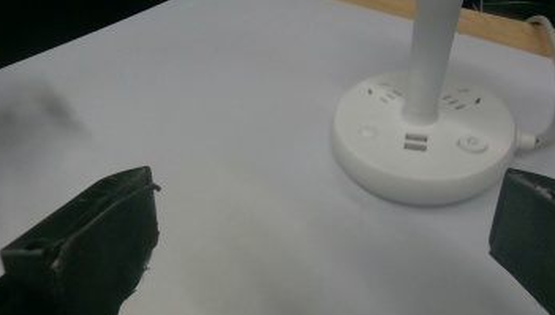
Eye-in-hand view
What's the 3D distance pixel 163,231 to pixel 449,216? A rough figure will do.
Answer:
approximately 18 cm
Looking at this photo, what's the depth of pixel 293,87? A rough figure will do.
Answer:
approximately 33 cm
Say the depth of pixel 304,209. A rough figure will do.
Answer:
approximately 23 cm
How far back from the lens is pixel 293,7? A rough figure will do.
Answer:
approximately 46 cm
What is the direct line distance between pixel 293,87 and pixel 304,209? A rough figure will do.
Answer:
approximately 14 cm
Find the depth of pixel 342,155. A rough figure will do.
Answer:
approximately 23 cm
How far into the scene is pixel 416,26, counting from the camera? A rough figure will do.
Answer:
approximately 19 cm
Measure how far pixel 416,26 and pixel 293,7 are from each other. A rough figure will do.
Answer:
approximately 30 cm
